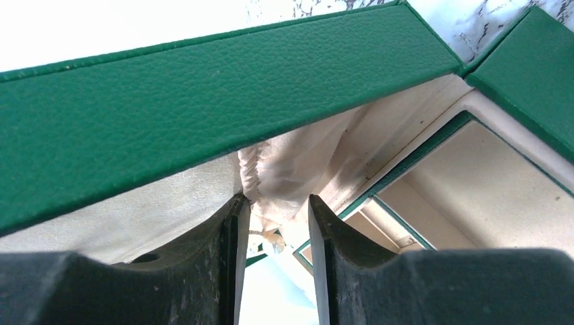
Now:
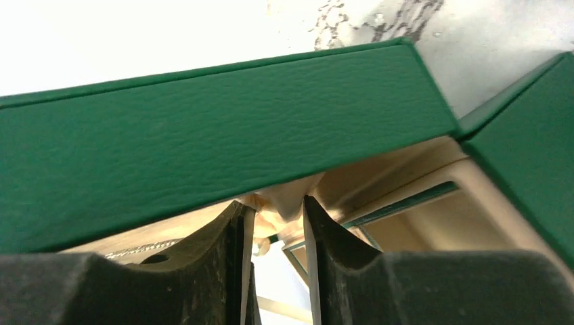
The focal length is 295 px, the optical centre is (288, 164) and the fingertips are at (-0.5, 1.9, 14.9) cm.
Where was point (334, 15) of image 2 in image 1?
[308, 2]
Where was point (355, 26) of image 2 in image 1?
[328, 5]
